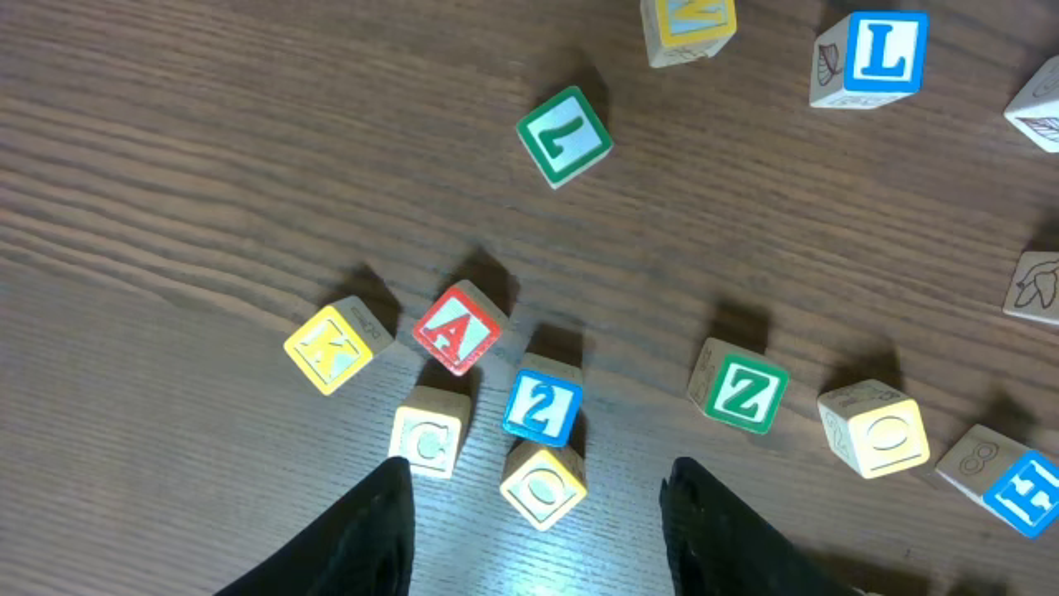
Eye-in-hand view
need width of the block @ [343, 338]
I need it in centimeters. -> approx. 3.8 cm
Find the distance between the wooden cube @ [869, 414] and the camera. I need it in centimeters. -> approx. 22.8 cm
